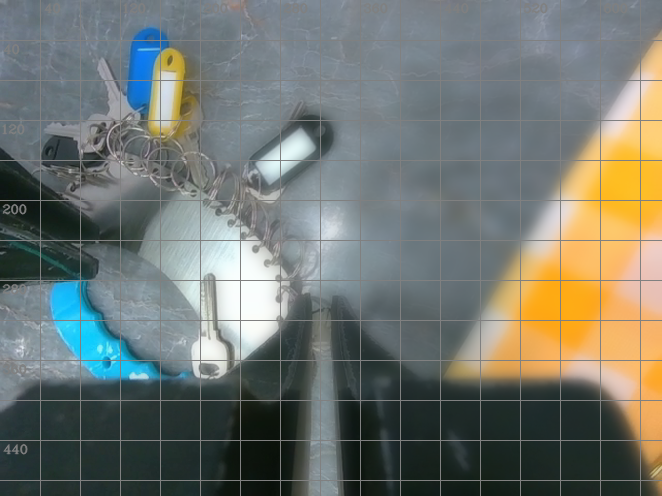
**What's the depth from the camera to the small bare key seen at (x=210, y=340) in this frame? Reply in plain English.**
In this image, the depth of the small bare key seen at (x=210, y=340) is roughly 8.2 in.

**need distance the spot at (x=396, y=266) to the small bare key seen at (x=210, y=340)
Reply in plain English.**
The Euclidean distance from the spot at (x=396, y=266) to the small bare key seen at (x=210, y=340) measures 4.1 in.

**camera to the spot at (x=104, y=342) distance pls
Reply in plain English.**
From the lens, the spot at (x=104, y=342) is about 8.8 in away.

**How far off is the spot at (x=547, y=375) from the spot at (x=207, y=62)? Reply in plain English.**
The direct distance between the spot at (x=207, y=62) and the spot at (x=547, y=375) works out to 8.8 in.

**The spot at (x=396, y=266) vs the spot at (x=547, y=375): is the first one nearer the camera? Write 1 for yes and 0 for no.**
0

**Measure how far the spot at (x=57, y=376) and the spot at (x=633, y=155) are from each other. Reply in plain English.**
distance from the spot at (x=57, y=376) to the spot at (x=633, y=155) is roughly 12.2 in

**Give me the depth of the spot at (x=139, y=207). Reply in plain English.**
Looking through the camera, the spot at (x=139, y=207) is about 8.9 in away.

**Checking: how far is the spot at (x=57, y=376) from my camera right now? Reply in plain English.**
The z-distance from the camera to the spot at (x=57, y=376) is 9.4 in.

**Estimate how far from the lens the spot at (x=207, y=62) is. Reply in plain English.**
The spot at (x=207, y=62) lies at roughly 8.6 in from the camera.

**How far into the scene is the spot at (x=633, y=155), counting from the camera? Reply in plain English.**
The spot at (x=633, y=155) is at a depth of 5.9 in.

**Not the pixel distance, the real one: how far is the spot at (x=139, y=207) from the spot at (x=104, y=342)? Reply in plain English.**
The spot at (x=104, y=342) lies at a distance from the spot at (x=139, y=207) of about 3.1 in.

